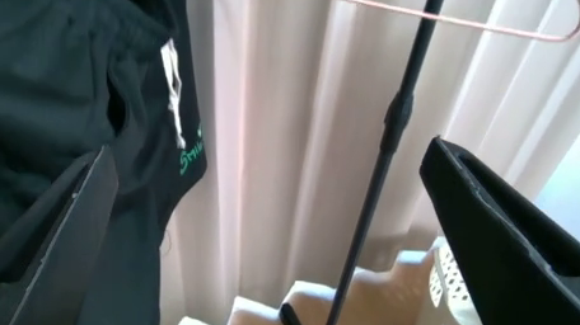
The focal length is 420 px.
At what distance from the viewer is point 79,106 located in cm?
28.9

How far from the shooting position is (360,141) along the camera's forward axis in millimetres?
1021

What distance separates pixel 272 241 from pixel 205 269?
0.191 m

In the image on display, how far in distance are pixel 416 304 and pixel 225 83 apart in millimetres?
1049

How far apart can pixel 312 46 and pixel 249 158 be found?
295mm

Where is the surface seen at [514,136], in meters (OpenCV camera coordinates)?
(0.655, -0.076, 1.309)

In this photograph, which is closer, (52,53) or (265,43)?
(52,53)

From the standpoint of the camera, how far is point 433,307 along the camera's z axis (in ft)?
3.410

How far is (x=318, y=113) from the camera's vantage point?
0.848 m

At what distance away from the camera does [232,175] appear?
90.2 cm

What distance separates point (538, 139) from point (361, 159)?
0.688m

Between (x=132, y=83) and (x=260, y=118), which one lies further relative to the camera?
(x=260, y=118)

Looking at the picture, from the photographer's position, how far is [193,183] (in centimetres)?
77.0

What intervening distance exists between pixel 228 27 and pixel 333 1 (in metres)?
0.184

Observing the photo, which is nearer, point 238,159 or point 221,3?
point 221,3

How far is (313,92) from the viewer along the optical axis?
32.32 inches

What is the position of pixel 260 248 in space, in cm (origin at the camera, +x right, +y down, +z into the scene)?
(-8.5, 23.3, 112.9)

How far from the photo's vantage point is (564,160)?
4.966 feet

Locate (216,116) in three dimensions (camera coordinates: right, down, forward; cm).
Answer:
(-13.4, -8.5, 74.8)

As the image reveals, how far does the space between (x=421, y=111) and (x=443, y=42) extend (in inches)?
6.84

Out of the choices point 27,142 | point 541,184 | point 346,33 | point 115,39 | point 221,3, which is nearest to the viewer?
point 27,142

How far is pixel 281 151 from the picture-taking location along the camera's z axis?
0.917 meters

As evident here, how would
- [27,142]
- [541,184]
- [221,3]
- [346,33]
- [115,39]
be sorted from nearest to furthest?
[27,142], [115,39], [221,3], [346,33], [541,184]
